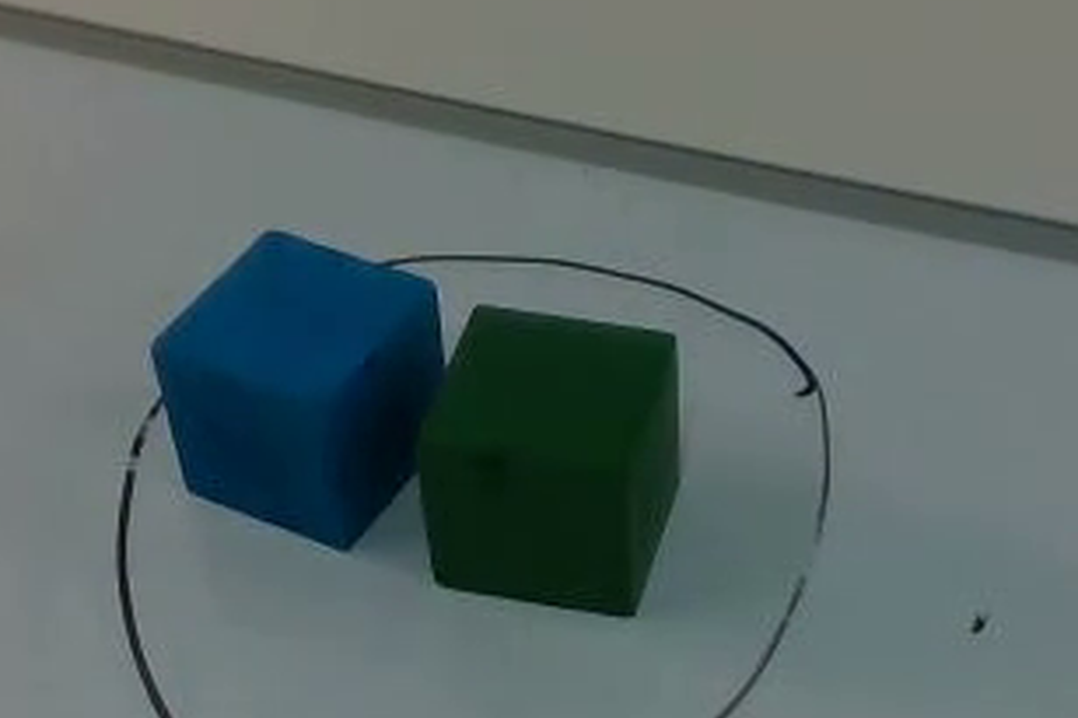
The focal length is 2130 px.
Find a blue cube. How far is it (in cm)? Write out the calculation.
Position in the image: (295, 373)
Edges: (248, 514), (335, 252)
Size in pixels = sqrt((335 - 248)^2 + (514 - 252)^2) = 276 px
Real size: about 6.7 cm
Distance = focal length * real size / size in pixels = 2130 * 6.7 / 276 = 51.7 cm
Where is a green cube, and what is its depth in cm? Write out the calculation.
Position in the image: (554, 432)
Edges: (529, 601), (569, 321)
Size in pixels = sqrt((569 - 529)^2 + (601 - 321)^2) = 283 px
Real size: about 6.6 cm
Distance = focal length * real size / size in pixels = 2130 * 6.6 / 283 = 49.7 cm
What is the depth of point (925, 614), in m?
0.499
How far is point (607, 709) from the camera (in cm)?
48.4
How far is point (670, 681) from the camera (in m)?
0.489
